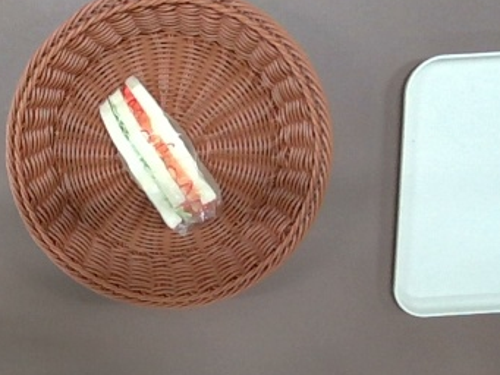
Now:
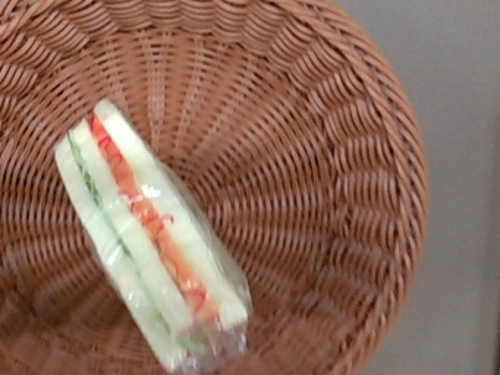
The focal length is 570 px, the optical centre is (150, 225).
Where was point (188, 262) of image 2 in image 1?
[182, 168]
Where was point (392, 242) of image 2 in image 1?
[311, 167]
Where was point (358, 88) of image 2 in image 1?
[288, 70]
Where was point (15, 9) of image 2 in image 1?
[80, 20]
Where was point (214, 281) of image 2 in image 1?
[197, 178]
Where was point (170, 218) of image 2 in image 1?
[172, 145]
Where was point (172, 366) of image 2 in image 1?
[172, 227]
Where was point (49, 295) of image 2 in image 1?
[91, 206]
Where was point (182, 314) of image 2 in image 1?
[179, 195]
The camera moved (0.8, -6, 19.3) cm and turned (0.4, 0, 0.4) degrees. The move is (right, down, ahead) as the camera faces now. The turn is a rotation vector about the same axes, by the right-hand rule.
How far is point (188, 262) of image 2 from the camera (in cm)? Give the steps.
In image 1: (182, 168)
Lens distortion: small
Corrected for the turn = (182, 168) rotated by (-0.4, 0, -0.4) degrees = (182, 172)
Disparity in y = 172 - 262 = -90 px
Pixels from centre = 172 - 225 = -53 px
Depth = (focal length × move down - pixels from centre × move ahead) / disparity = (570 × (-6) - (-53) × 19.3) / (-90) = (-3420 - (-1022.9)) / (-90) = -2397.1 / (-90) = 26.6 cm
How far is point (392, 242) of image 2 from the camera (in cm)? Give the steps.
In image 1: (311, 167)
Lens distortion: small
Corrected for the turn = (311, 167) rotated by (-0.4, 0, -0.4) degrees = (310, 170)
Disparity in x = 310 - 392 = -82 px
Pixels from centre = 310 - 150 = 160 px
Depth = (focal length × move right - pixels from centre × move ahead) / disparity = (570 × 0.8 - 160 × 19.3) / (-82) = (456 - 3088) / (-82) = -2632 / (-82) = 32.1 cm
